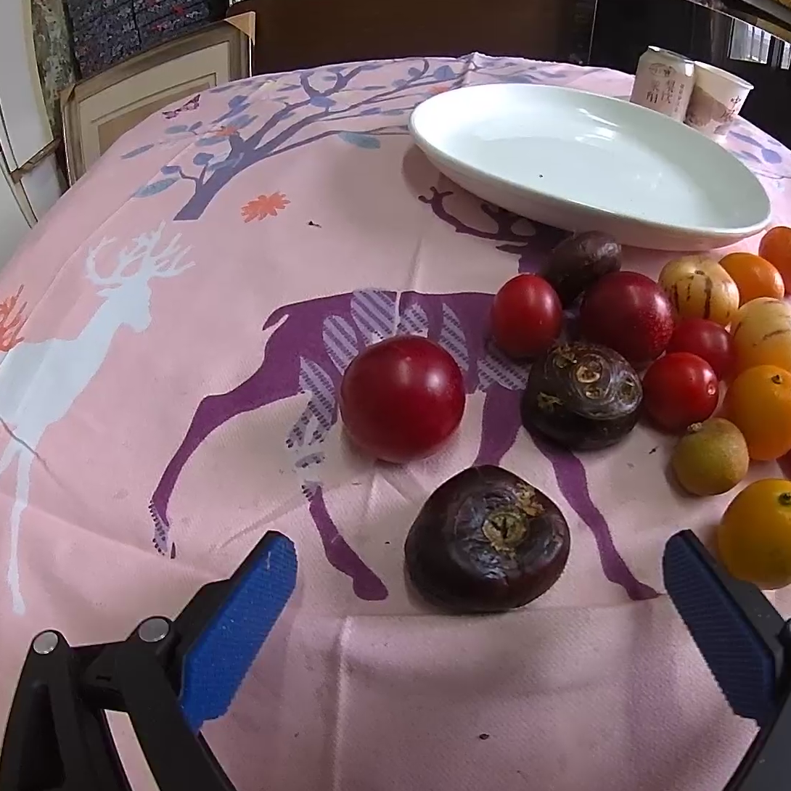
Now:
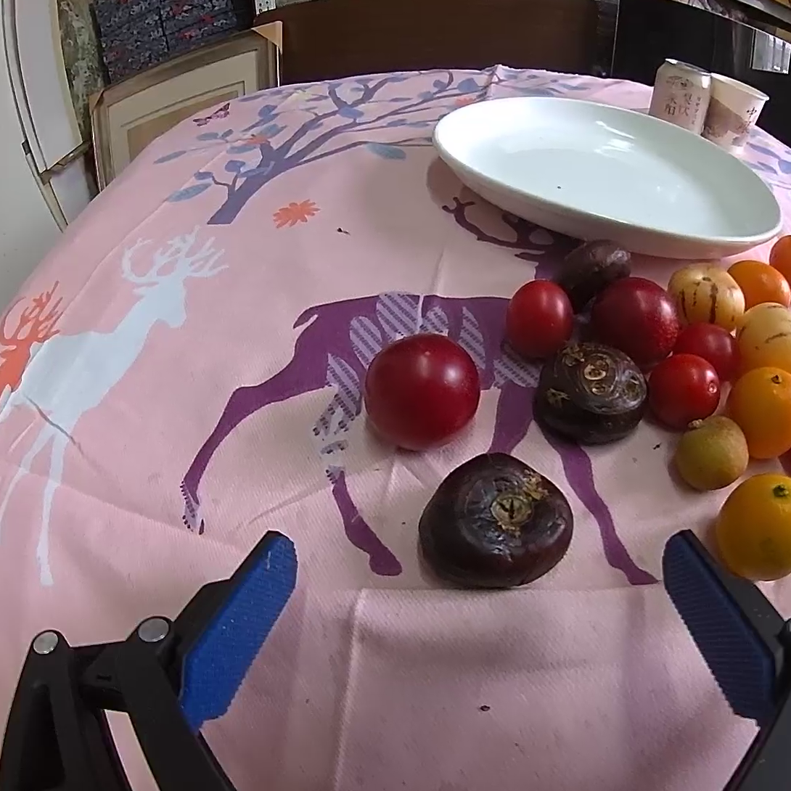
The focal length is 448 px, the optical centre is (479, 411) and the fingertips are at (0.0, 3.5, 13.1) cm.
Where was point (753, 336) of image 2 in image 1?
[750, 332]
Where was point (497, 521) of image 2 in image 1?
[489, 542]
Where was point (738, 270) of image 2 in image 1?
[730, 262]
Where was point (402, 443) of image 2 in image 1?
[382, 455]
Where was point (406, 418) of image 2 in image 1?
[386, 427]
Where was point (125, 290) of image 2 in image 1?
[89, 293]
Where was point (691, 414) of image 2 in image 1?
[689, 417]
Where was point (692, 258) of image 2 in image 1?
[681, 250]
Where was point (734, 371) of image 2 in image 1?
[731, 369]
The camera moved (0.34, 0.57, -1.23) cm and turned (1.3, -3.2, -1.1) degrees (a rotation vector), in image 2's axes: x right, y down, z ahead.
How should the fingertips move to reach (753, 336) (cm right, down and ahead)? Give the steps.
Match in image 1: (750, 332)
Lens distortion: noticeable, but triangulation still works here
Corrected for the turn = (750, 332) rotated by (-1.3, 3.2, 1.1) degrees = (786, 345)
Disparity in x = 786 - 753 = 33 px
Pixels from centre = 786 - 479 = 307 px
Depth = (focal length × move right - pixels from centre × move ahead) / disparity = (448 × 0.34 - 307 × (-1.23)) / 33 = (152.32 - (-377.61)) / 33 = 529.93 / 33 = 16.1 cm
Right of the camera ≈ 11.6 cm
Down from the camera ≈ -3.2 cm
Offset = (right, down, depth) - fingertips = (11.6, -3.2, 16.1) - (0.0, 3.5, 13.1) = (11.6, -6.7, 3.0) cm
Between the fingers? no
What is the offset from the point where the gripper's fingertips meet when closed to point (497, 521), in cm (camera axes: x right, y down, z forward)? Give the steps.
Match in image 1: (489, 542)
Lens distortion: small
Corrected for the turn = (489, 542) rotated by (-1.3, 3.2, 1.1) degrees = (512, 554)
Disparity in y = 554 - 521 = 33 px
Pixels from centre = 554 - 411 = 143 px
Depth = (focal length × move down - pixels from centre × move ahead) / disparity = (448 × 0.57 - 143 × (-1.23)) / 33 = (255.36 - (-175.89)) / 33 = 431.25 / 33 = 13.1 cm
Right of the camera = (x - centre x) × depth / focal length = (497 - 479) × 13.1 / 448 = 0.5 cm
Down from the camera = (y - centre y) × depth / focal length = (521 - 411) × 13.1 / 448 = 3.2 cm
Offset = (right, down, depth) - fingertips = (0.5, 3.2, 13.1) - (0.0, 3.5, 13.1) = (0.5, -0.3, 0.0) cm
Between the fingers? yes
